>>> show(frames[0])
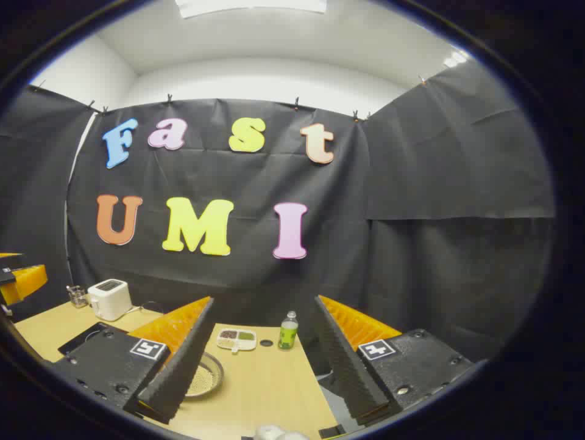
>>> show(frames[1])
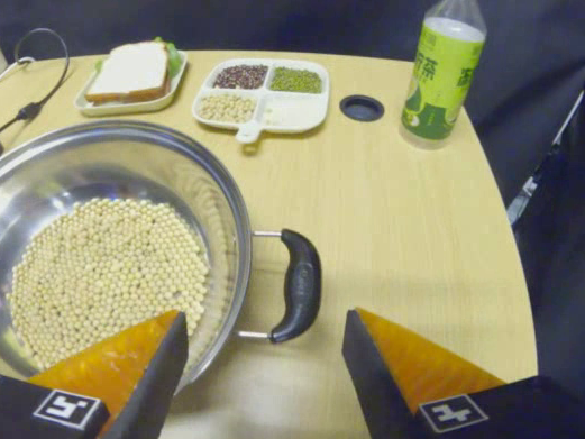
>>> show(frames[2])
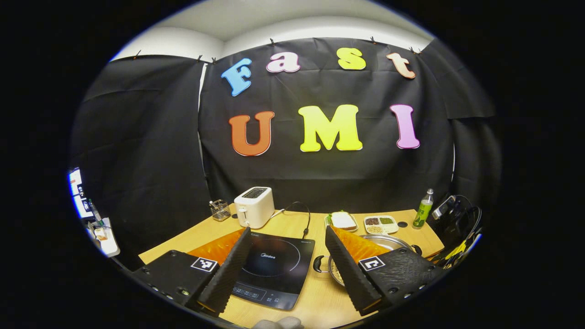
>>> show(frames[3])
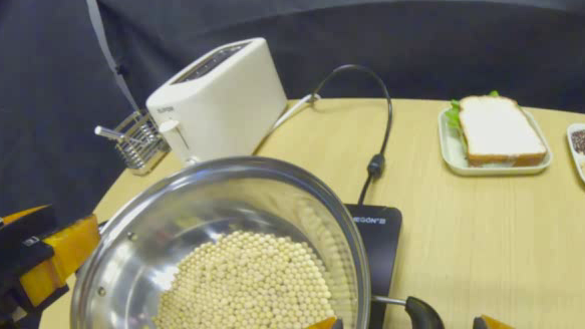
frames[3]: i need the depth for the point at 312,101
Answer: 57.0 cm
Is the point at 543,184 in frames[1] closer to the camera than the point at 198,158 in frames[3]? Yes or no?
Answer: no
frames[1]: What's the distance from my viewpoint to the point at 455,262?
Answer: 29.8 cm
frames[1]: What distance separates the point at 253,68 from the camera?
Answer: 45.8 cm
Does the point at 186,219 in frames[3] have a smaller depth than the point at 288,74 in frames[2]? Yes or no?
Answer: yes
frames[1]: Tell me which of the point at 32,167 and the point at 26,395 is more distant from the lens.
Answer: the point at 32,167
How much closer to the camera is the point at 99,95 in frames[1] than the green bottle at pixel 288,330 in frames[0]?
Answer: 20.8 cm
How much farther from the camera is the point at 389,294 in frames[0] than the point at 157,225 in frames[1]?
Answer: 54.9 cm
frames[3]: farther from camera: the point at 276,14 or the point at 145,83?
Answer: the point at 145,83
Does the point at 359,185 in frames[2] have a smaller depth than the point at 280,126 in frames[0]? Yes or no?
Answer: yes
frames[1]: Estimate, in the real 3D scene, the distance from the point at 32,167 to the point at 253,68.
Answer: 32.9 cm
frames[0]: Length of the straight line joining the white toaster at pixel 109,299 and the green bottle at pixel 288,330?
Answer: 74.7 cm
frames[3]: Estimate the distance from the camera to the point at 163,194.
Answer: 28.3 cm
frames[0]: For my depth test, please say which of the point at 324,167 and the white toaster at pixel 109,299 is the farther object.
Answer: the point at 324,167
